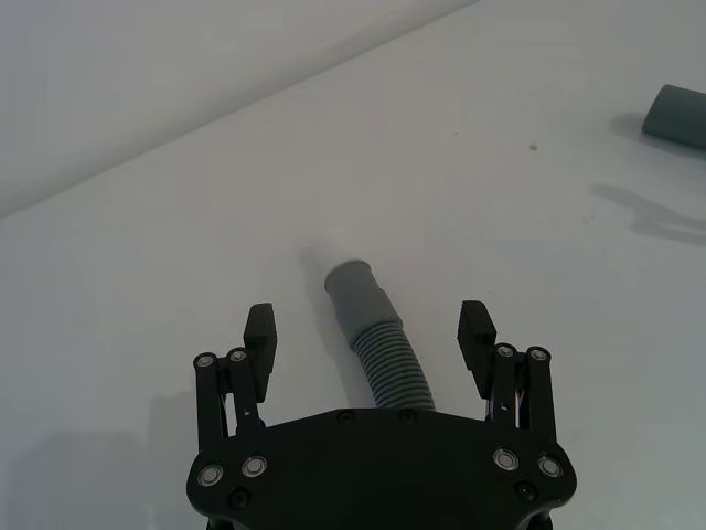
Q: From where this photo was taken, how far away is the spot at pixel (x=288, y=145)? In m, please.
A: Looks like 0.316 metres.
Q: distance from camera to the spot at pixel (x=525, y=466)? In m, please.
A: It's roughly 0.101 metres from the lens.
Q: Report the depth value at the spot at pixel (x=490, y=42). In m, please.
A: Close to 0.353 metres.
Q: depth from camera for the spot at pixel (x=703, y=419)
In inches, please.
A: 7.2 inches or so.
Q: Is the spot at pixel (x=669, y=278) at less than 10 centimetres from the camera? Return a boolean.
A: false
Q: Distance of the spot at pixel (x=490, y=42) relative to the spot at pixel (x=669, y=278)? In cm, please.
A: roughly 23.6 centimetres
